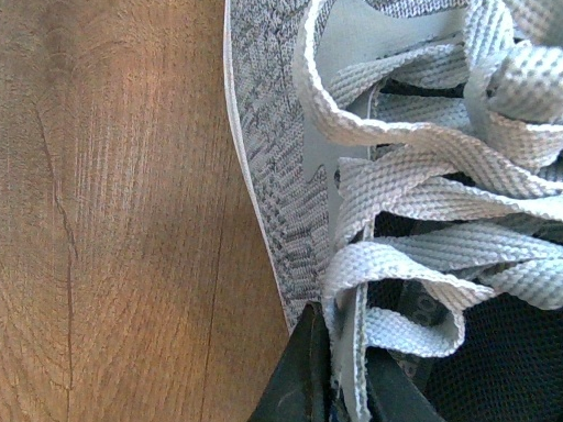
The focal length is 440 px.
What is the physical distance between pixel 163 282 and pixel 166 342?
25mm

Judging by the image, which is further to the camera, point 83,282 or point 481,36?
point 83,282

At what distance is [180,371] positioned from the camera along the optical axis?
0.179 m

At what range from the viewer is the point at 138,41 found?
156mm

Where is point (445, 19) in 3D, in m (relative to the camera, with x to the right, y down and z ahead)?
(0.029, -0.034, 0.079)

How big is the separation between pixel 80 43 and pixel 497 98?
0.480ft

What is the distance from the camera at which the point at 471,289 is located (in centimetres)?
6.9

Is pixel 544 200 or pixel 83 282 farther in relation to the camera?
pixel 83 282

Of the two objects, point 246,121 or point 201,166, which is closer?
point 246,121

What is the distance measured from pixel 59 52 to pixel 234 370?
138 millimetres

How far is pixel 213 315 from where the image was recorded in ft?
0.570

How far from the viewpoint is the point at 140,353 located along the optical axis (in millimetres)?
179

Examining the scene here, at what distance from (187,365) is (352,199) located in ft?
0.446

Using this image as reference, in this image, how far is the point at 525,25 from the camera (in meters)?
0.070

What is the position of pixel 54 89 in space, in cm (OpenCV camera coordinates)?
(-8.3, -4.4, 16.1)

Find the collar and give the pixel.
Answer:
[343, 367]

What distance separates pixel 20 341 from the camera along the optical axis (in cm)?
18.1

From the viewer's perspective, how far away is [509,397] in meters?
0.111
